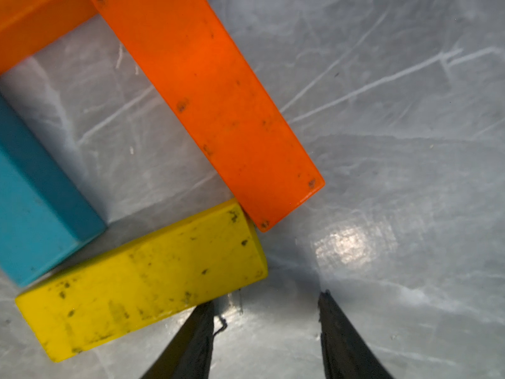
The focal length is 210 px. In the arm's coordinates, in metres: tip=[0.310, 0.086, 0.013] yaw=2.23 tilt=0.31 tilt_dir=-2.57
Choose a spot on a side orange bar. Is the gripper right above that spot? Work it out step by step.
Side orange bar: at (213, 108)
Where the gripper would land: (269, 300)
Gap right in the image: about -0.020 m
Gap up in the image: about 0.077 m
Image right, in the arm's axes = (cos(yaw), sin(yaw)) = (cos(2.23), sin(2.23)) = (-0.612, 0.790)
Image up, in the arm's axes = (-sin(yaw), cos(yaw)) = (-0.790, -0.612)
Move = gap right * image right + gap up * image up = -0.020 * (-0.612, 0.790) + 0.077 * (-0.790, -0.612) = (-0.049, -0.063) m
New position = tip + move = (0.310, 0.086) + (-0.049, -0.063) = (0.261, 0.023) m
Distance to move = sqrt((-0.049)^2 + (-0.063)^2) = 0.080 m
Lined up (within 0.02 m)? 0.080 >= 0.02, so no
